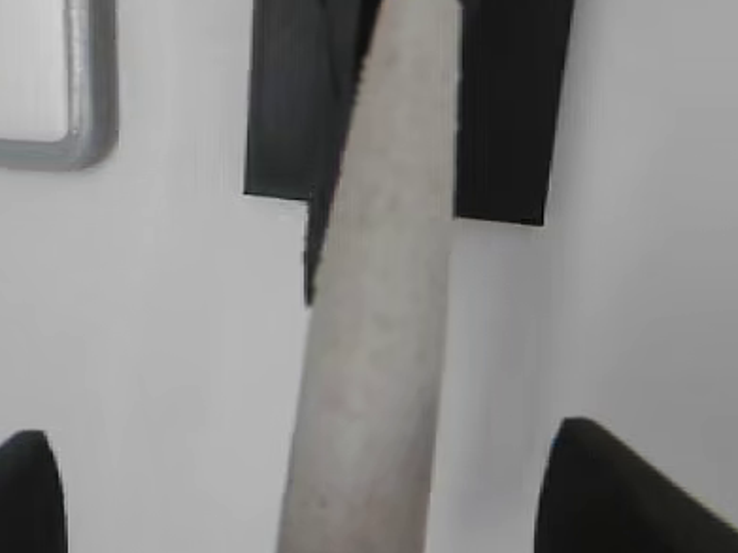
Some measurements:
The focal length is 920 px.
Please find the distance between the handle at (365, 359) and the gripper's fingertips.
about 1.0 inches
